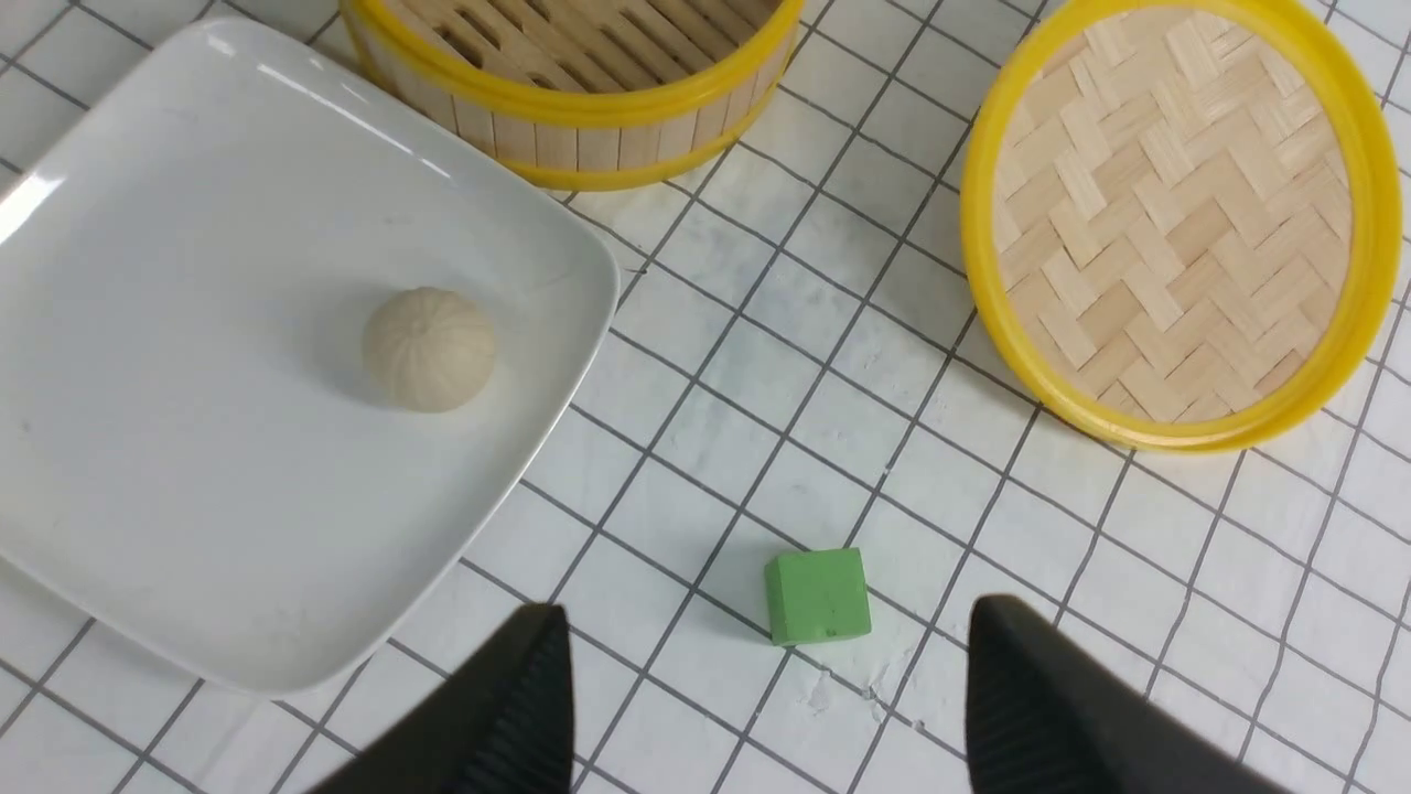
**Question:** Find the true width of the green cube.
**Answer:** 4 cm

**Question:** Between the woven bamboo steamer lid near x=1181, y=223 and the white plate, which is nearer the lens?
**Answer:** The white plate

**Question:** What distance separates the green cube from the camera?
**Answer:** 39 cm

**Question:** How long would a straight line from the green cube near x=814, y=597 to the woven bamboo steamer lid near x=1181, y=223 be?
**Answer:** 26 cm

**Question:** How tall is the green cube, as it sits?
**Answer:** 4 cm

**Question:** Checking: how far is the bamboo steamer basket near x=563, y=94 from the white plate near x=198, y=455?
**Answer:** 21 cm

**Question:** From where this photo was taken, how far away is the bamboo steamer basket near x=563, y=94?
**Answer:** 42 cm

